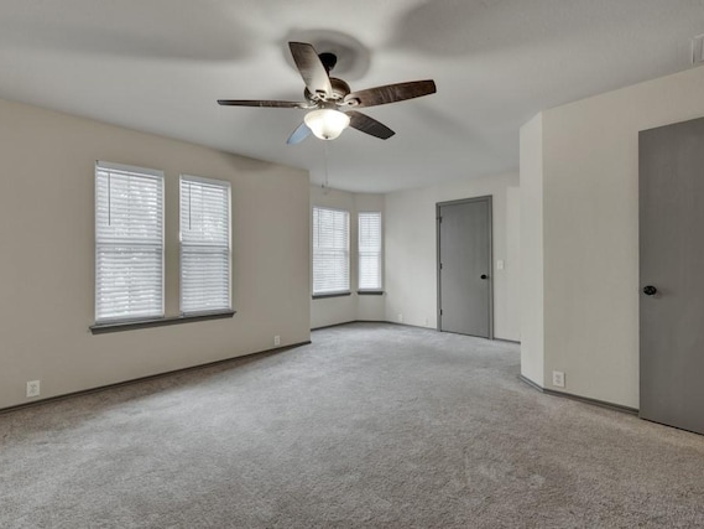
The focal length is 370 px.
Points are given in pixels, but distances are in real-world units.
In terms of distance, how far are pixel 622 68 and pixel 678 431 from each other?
8.36 ft

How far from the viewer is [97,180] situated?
3392 mm

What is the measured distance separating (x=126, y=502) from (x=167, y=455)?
45 centimetres

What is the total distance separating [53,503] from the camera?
1801 millimetres

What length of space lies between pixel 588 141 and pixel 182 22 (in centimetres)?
310

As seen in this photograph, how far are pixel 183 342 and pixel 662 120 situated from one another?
15.5 feet

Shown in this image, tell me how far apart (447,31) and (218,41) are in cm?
134

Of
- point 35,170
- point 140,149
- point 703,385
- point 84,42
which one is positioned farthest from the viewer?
point 140,149

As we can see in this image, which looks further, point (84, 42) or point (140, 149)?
point (140, 149)

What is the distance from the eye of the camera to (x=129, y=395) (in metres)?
3.28

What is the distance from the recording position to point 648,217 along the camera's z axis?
279 cm

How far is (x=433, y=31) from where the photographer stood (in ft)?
6.95

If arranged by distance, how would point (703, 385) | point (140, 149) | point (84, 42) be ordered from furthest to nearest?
point (140, 149), point (703, 385), point (84, 42)

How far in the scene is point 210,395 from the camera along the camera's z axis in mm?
3274

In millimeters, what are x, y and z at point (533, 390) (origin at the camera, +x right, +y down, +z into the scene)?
(1676, 1167, 3455)

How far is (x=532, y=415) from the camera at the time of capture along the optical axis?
2906mm

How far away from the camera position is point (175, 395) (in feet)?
10.8

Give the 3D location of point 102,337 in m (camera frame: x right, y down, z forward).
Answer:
(-2.36, 0.69, 3.41)

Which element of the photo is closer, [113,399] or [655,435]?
[655,435]

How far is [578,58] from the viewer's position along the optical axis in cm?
246

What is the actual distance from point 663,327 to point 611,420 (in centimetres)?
78

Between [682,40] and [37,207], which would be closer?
[682,40]

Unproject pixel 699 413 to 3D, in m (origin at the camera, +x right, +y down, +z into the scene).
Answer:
(2.37, 1.01, 2.58)
